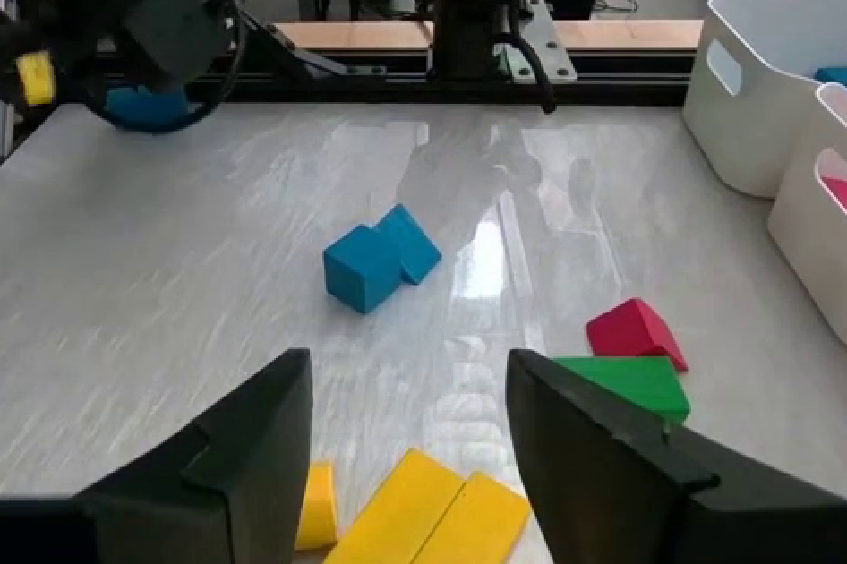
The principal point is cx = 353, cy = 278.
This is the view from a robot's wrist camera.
(1) Give three numbers, x, y, z, in cm: the position of the yellow bar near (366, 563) relative to the camera, with axes x right, y down, z forward.
Solution: [0.6, 10.1, 20.2]
